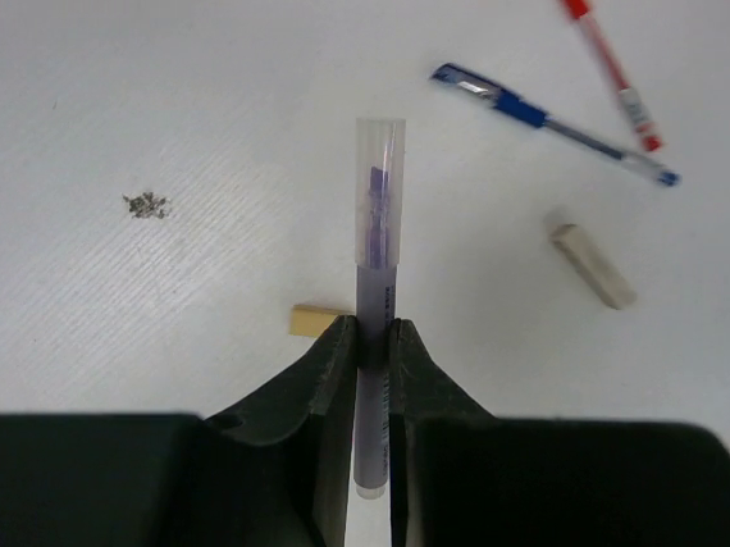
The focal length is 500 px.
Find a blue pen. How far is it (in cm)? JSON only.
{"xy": [507, 103], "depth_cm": 26.4}
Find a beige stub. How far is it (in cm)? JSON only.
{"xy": [567, 237], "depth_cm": 26.2}
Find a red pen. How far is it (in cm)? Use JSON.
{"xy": [639, 113], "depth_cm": 27.4}
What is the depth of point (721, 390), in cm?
29.5
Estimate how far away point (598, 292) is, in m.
0.277
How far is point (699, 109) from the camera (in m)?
0.281
